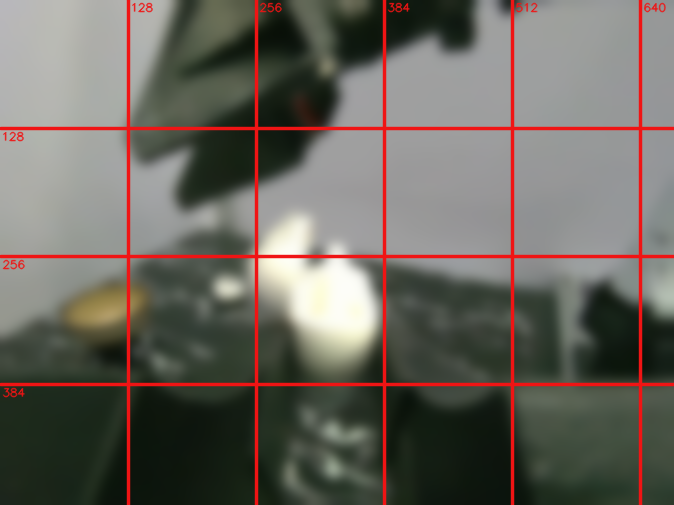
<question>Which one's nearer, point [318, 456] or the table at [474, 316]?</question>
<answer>point [318, 456]</answer>
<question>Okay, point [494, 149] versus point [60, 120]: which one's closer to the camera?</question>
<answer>point [60, 120]</answer>
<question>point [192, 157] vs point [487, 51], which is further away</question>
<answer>point [487, 51]</answer>
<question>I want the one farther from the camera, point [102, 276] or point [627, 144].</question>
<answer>point [102, 276]</answer>
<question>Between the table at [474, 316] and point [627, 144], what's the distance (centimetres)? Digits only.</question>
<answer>35.9</answer>
